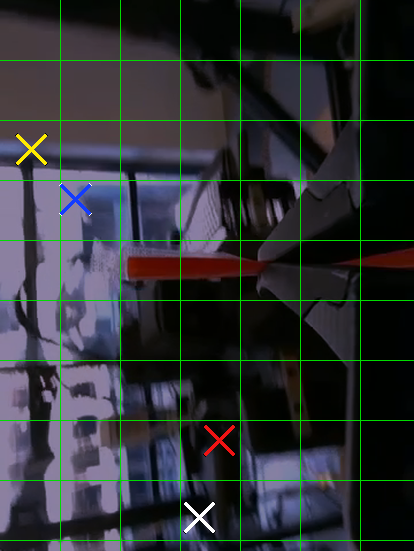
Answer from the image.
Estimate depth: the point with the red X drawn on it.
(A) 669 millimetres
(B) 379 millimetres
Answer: (A) 669 millimetres
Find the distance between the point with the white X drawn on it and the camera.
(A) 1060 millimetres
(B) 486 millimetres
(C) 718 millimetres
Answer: (C) 718 millimetres
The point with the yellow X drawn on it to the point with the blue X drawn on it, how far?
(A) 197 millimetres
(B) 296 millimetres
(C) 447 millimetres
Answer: (C) 447 millimetres
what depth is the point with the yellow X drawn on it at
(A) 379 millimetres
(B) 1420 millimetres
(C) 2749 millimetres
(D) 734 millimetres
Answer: (C) 2749 millimetres
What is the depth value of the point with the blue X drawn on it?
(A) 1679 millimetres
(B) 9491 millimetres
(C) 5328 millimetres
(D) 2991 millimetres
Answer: (D) 2991 millimetres
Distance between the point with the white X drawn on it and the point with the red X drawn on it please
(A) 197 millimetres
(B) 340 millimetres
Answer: (A) 197 millimetres
